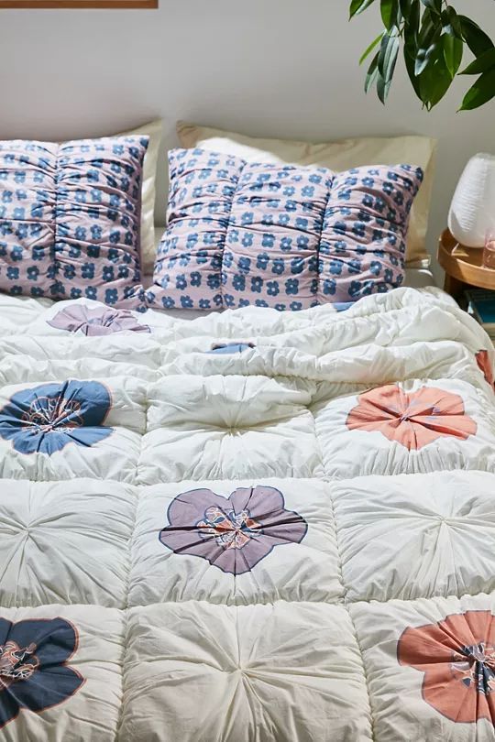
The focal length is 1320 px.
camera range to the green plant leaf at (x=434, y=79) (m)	2.79
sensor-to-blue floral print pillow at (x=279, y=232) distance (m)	3.34
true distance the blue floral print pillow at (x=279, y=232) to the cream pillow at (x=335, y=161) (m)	0.38
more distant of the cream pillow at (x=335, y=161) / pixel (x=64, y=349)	cream pillow at (x=335, y=161)
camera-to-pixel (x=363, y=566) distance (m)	2.43
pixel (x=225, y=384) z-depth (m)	2.83
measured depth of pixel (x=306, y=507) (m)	2.56
